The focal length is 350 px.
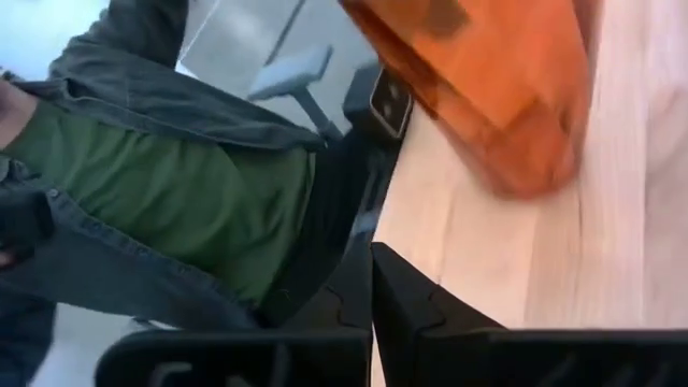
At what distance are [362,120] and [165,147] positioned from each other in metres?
0.547

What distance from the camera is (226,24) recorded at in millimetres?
3126

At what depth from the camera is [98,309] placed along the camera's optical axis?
0.706m

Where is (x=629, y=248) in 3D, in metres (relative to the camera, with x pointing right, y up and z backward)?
(0.138, -0.025, -0.165)

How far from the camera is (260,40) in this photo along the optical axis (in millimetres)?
2548

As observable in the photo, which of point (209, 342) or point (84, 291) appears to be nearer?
point (209, 342)

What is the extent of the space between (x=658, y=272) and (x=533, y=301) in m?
0.053

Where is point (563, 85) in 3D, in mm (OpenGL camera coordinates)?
(93, 46, -145)

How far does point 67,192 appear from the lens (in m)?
0.570

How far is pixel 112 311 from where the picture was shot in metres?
0.716

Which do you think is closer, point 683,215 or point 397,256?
point 397,256

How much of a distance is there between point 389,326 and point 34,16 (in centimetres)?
246.2

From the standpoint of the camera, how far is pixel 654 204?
168mm

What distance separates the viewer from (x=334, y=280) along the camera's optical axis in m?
0.078

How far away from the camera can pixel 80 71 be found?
0.612m

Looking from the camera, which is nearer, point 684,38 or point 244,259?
point 684,38

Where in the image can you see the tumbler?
(484, 86)

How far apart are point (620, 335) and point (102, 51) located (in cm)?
81.9
